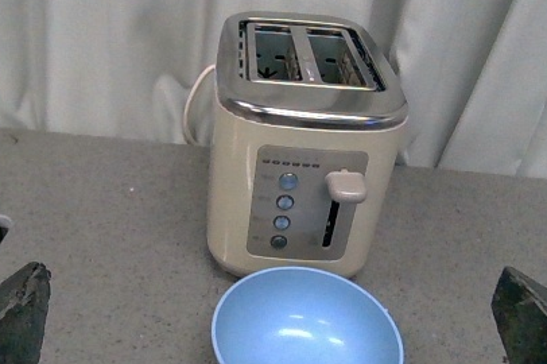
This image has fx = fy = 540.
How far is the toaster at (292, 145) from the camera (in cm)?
42.3
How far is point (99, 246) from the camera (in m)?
0.53
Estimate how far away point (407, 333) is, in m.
0.46
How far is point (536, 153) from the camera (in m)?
0.66
